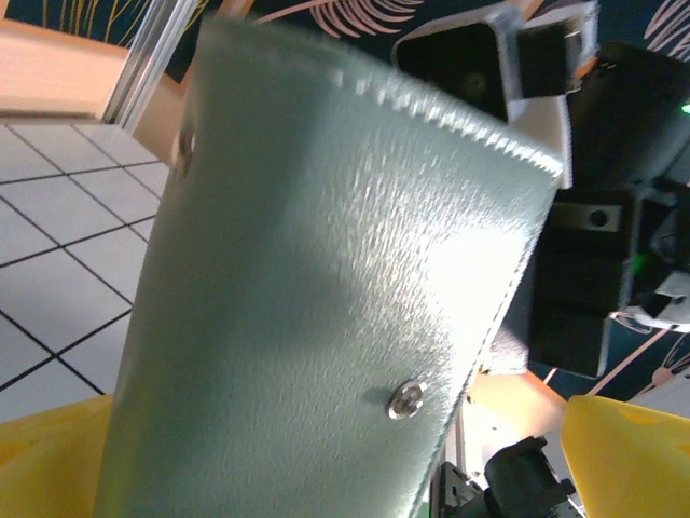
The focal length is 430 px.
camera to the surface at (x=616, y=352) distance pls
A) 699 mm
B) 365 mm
A
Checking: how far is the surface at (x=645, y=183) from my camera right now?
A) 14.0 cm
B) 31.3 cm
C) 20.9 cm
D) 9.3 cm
C
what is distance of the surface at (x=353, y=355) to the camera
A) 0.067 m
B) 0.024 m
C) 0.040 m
A
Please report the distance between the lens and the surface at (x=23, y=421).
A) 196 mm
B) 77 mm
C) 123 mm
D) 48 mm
B
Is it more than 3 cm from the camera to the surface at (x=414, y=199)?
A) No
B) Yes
B
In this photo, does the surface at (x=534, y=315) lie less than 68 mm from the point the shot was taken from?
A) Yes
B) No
B
